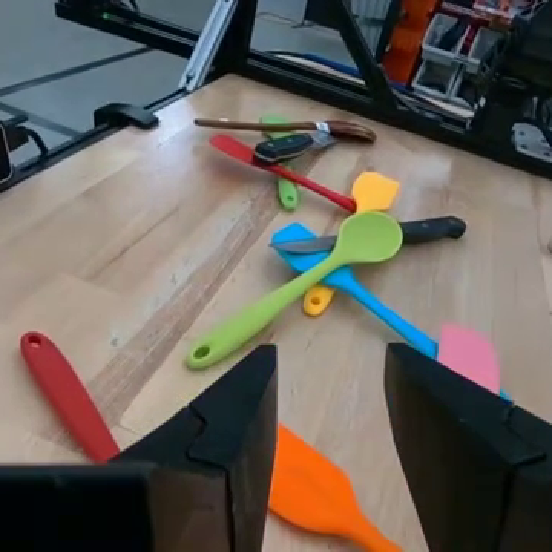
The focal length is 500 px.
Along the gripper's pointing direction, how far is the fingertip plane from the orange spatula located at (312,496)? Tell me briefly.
Around 0.083 m forward.

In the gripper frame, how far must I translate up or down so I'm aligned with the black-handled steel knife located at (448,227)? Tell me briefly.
You'd move 0.058 m down.

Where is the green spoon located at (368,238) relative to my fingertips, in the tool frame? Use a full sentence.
It's 0.052 m to the right, 0.047 m down and 0.259 m forward in the gripper's frame.

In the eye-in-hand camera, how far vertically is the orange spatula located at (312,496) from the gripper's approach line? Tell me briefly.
Looks like 0.119 m down.

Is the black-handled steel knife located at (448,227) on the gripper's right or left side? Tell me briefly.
Confirmed: right.

